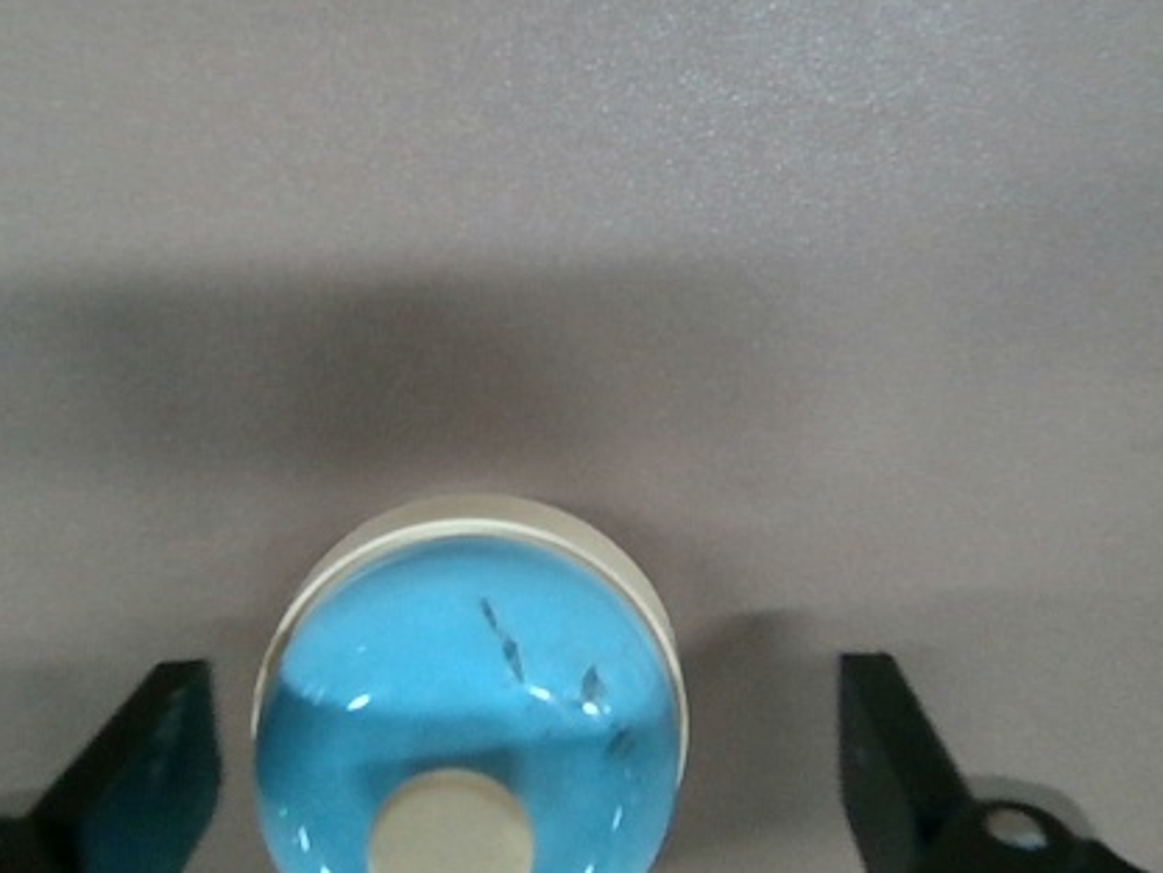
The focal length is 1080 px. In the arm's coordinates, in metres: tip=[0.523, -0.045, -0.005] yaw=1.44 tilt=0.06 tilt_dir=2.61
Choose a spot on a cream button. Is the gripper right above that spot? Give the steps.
Cream button: at (453, 854)
Going straight down, the gripper lands at: (526, 678)
Gap right in the image: about -0.008 m
Gap up in the image: about -0.003 m
Image right, in the arm's axes = (cos(yaw), sin(yaw)) = (cos(1.44), sin(1.44)) = (0.130, 0.991)
Image up, in the arm's axes = (-sin(yaw), cos(yaw)) = (-0.991, 0.130)
Move = gap right * image right + gap up * image up = -0.008 * (0.130, 0.991) + (-0.003) * (-0.991, 0.130) = (0.002, -0.008) m
Target = tip + move = (0.523, -0.045) + (0.002, -0.008) = (0.525, -0.053) m
Length of the move = sqrt(0.002^2 + (-0.008)^2) = 0.008 m
Lined up (within 0.02 m)? 0.008 < 0.02, so yes
